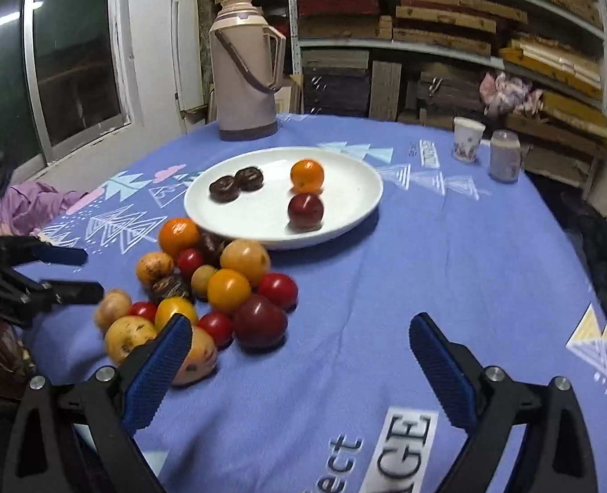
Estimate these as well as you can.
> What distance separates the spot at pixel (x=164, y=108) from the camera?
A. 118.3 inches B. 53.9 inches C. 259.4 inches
B
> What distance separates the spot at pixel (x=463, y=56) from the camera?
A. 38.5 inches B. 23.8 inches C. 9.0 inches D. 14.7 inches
A
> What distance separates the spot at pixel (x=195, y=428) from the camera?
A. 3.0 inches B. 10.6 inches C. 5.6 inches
C
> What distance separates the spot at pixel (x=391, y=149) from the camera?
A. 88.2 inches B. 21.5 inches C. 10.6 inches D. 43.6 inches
B
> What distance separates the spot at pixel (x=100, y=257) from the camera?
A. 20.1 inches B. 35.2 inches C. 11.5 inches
C
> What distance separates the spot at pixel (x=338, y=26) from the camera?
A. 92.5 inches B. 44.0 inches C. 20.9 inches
B
